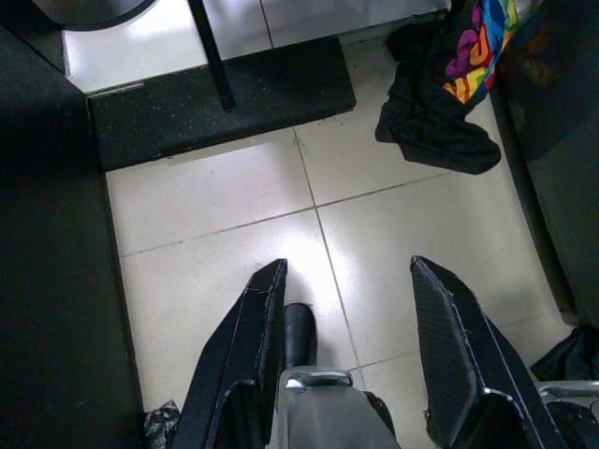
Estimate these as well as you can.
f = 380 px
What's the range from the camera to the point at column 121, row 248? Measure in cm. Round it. 68 cm
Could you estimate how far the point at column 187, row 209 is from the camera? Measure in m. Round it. 0.69 m
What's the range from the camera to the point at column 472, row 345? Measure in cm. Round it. 7 cm
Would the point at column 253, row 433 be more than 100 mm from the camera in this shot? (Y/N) N
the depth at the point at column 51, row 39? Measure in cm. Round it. 63 cm
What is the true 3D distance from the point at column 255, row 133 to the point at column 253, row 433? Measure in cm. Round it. 67 cm
